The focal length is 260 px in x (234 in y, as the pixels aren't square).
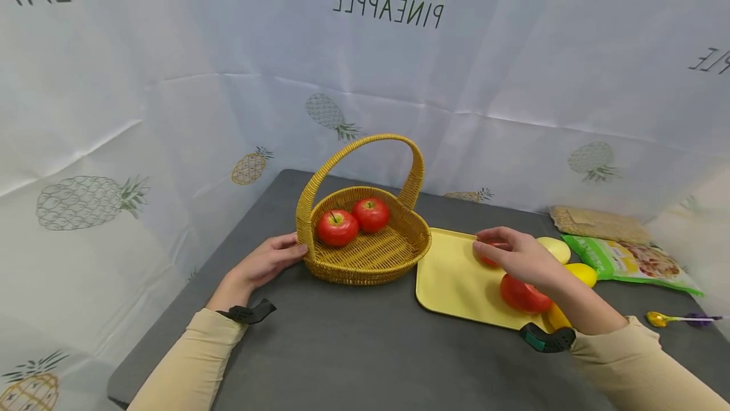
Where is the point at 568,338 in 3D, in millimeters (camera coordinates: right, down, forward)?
(246, 179, 317)

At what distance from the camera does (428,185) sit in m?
0.73

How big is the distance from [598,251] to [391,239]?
1.532 feet

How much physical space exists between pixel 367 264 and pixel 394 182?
283mm

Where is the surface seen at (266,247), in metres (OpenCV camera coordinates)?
(-0.170, 0.082, 0.451)

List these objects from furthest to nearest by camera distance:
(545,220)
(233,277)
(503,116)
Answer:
(545,220) → (503,116) → (233,277)

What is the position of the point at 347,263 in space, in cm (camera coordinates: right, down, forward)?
(-3.8, 13.3, 54.0)

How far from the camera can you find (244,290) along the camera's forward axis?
1.389 feet

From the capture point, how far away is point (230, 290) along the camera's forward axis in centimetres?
40.8

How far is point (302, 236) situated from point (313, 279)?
0.482 ft

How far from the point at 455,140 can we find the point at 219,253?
577mm

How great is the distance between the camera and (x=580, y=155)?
600 millimetres

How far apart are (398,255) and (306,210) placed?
0.27m

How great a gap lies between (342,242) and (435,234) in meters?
0.23

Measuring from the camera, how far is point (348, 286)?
1.674ft

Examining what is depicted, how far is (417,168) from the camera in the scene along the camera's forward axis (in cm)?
50.4

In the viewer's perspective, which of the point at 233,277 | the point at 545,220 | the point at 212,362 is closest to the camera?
the point at 212,362

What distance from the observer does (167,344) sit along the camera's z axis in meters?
0.39

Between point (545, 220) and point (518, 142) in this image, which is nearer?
point (518, 142)

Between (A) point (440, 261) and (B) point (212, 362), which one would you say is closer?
(B) point (212, 362)

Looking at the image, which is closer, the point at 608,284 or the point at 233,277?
the point at 233,277

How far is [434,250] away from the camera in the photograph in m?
0.58

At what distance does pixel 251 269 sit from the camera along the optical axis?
1.375 feet
